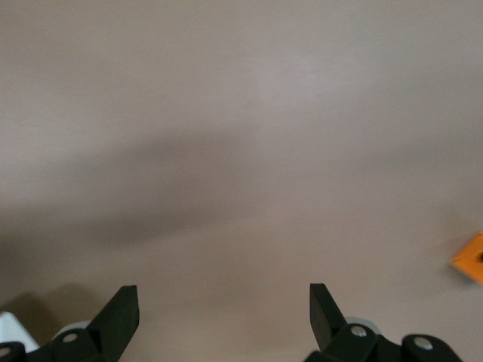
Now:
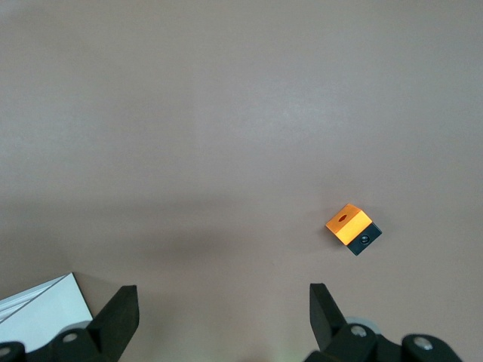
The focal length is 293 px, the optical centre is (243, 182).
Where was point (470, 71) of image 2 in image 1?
out of view
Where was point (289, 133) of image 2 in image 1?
[399, 147]
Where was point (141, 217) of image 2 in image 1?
[200, 290]
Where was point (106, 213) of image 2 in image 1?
[150, 293]
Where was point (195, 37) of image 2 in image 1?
[246, 18]
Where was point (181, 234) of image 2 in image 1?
[258, 302]
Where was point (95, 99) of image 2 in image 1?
[105, 138]
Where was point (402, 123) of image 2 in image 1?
out of view
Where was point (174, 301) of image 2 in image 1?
out of view
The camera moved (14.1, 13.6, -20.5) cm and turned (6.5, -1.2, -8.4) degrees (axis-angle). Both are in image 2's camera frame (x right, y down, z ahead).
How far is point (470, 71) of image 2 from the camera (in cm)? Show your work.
Same point in image 1: out of view, so can't triangulate
Depth ≈ 60.9 cm
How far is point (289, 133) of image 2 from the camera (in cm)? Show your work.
Same point in image 1: (399, 147)
Lens distortion: small
Without the rotation = (399, 147) rotated by (-6.5, 1.2, 8.4) degrees = (408, 204)
Shift in x = 408 − 289 = 119 px
Pixels from centre = 408 − 243 = 165 px
Depth = (focal length × move right − pixels from centre × move ahead) ÷ shift = (293 × 14.1 − 165 × (-20.5)) ÷ 119 = (4131.3 − (-3382.5)) ÷ 119 = 7513.8 ÷ 119 = 63.1 cm
